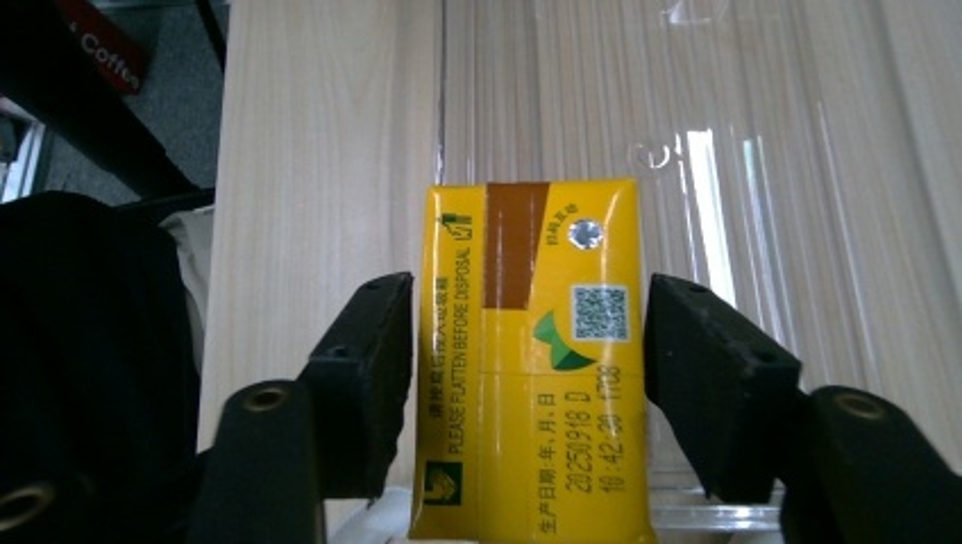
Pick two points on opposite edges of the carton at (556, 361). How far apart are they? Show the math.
Physical span ~ 3.5 cm
Edge pixels: (418, 361), (643, 361)
Apparent span = 643 - 418 = 225 px
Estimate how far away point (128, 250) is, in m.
0.321
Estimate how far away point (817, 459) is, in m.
0.061
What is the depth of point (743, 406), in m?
0.068
